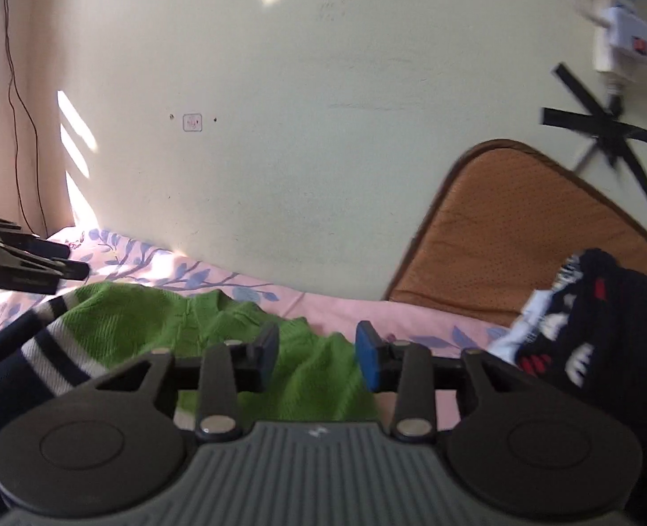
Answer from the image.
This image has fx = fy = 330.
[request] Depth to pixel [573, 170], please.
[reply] 0.258 metres
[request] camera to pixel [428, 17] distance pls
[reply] 0.252 metres
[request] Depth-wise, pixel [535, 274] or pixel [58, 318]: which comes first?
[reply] pixel [58, 318]
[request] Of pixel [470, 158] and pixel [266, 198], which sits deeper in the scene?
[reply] pixel [266, 198]
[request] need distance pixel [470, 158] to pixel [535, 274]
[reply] 0.138 metres
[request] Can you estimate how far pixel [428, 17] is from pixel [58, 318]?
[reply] 0.473 metres
